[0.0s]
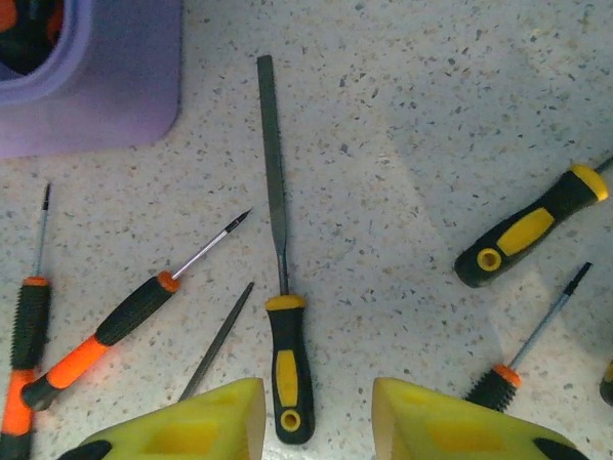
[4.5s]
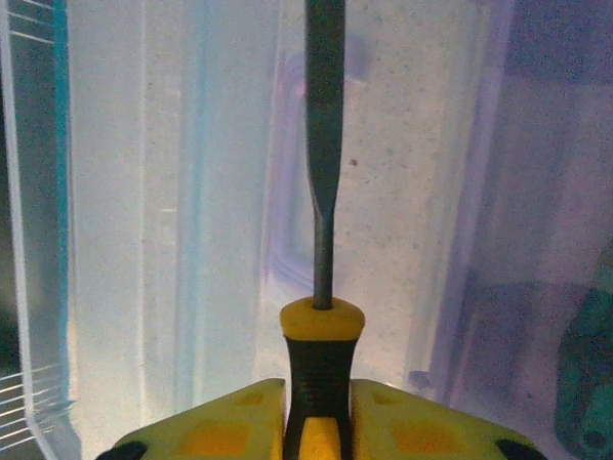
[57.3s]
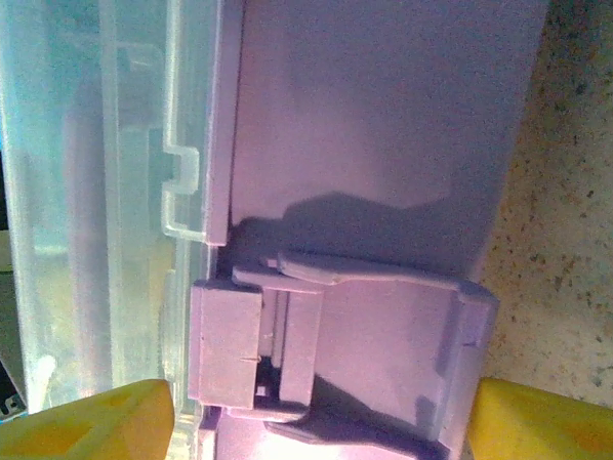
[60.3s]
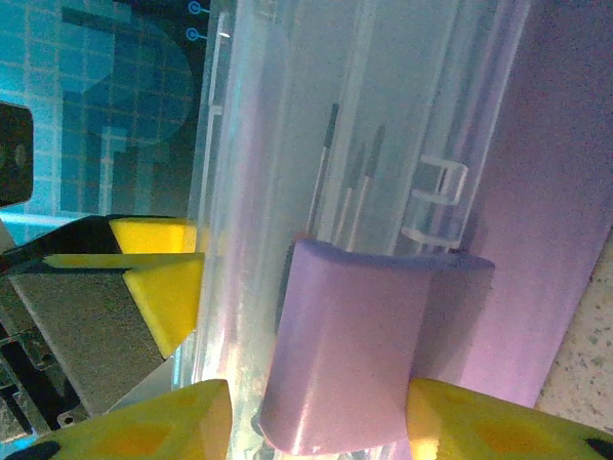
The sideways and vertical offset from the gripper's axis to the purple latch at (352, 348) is 7 millimeters to the right and 16 millimeters up.
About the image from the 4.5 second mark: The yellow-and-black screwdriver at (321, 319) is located 25 millimeters from the end effector's fingertips.
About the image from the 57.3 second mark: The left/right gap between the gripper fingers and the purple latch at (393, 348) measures 16 millimeters to the right.
